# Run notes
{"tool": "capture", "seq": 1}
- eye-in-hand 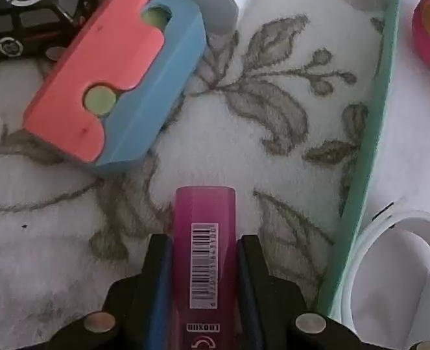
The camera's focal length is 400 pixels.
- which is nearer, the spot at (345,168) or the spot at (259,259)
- The spot at (259,259) is the nearer one.
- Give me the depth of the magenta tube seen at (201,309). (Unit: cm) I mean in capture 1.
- Maybe 11.2 centimetres.
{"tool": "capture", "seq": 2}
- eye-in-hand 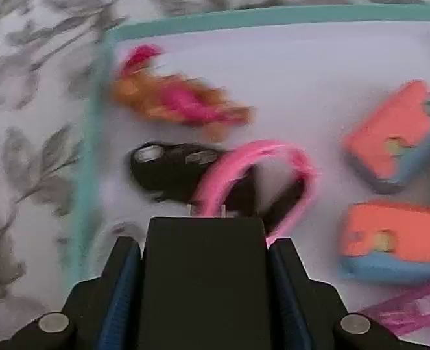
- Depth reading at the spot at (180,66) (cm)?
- 25.7 centimetres or so.
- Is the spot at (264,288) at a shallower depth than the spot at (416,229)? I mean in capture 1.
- Yes.
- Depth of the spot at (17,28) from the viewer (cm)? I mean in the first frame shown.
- It's roughly 12.3 centimetres from the lens.
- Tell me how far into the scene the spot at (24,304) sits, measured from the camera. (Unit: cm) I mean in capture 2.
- That's 21.1 centimetres.
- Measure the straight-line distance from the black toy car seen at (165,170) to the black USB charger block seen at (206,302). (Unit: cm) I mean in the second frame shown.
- Roughly 11.0 centimetres in a straight line.
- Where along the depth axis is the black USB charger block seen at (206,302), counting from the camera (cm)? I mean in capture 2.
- The camera is 9.8 centimetres from the black USB charger block seen at (206,302).
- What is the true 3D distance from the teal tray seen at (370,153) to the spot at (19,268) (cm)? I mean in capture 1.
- 11.8 centimetres or so.
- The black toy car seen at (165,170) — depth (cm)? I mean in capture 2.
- Close to 20.0 centimetres.
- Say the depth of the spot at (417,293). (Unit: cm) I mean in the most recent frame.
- Roughly 16.9 centimetres.
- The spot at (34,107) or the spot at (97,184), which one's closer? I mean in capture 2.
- The spot at (97,184) is closest.
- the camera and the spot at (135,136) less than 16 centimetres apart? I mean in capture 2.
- No.
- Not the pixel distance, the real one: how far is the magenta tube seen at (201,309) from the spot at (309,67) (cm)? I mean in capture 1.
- 9.8 centimetres
